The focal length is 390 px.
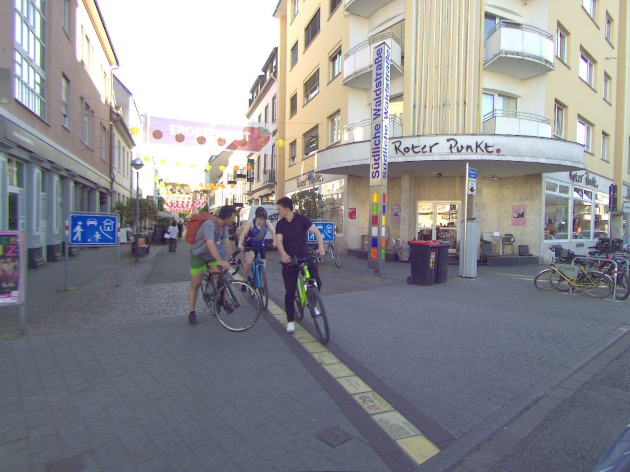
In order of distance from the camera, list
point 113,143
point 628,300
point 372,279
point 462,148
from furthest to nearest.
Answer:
1. point 113,143
2. point 462,148
3. point 372,279
4. point 628,300

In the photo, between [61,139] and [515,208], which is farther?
[515,208]

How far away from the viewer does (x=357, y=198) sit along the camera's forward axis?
57.5 feet

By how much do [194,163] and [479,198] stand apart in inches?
778

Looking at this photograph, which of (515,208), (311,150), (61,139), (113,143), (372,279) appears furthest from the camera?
(113,143)

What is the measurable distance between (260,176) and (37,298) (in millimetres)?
30087

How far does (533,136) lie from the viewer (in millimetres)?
12712

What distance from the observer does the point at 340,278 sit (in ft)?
33.2

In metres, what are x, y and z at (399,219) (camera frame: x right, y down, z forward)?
(3.83, -0.73, 17.43)

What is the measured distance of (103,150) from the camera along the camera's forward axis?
927 inches

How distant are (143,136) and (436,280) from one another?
47.9 feet

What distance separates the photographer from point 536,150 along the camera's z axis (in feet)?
41.9

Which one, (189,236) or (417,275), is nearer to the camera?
(189,236)

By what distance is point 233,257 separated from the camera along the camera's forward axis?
17.4 ft

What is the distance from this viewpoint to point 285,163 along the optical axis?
27519 millimetres

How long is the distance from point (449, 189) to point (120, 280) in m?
13.0

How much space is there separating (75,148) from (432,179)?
1510 cm

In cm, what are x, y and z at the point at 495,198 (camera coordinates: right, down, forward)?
(796, -158, 1690)

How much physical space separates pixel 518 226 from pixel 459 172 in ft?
10.6

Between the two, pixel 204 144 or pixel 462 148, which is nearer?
pixel 462 148

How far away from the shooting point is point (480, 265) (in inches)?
537

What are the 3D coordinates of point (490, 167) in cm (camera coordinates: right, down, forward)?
(766, -286, 1673)

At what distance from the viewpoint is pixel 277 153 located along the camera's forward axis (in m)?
29.8
